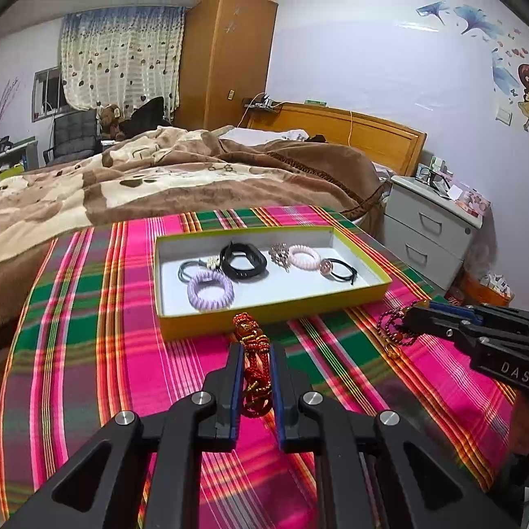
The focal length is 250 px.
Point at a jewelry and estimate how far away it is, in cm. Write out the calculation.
Location: (203, 276)
Edge pixels: (187, 290), (233, 290)
Size in pixels = 233 - 187 = 46 px
Physical size: about 5.1 cm
Depth = focal length * physical size / size in pixels = 250 * 5.1 / 46 = 27.7 cm
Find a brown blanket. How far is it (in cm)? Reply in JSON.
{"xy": [178, 171], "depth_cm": 85.4}
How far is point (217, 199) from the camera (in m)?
0.70
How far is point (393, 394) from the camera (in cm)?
20.1
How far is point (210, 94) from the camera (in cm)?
153.8
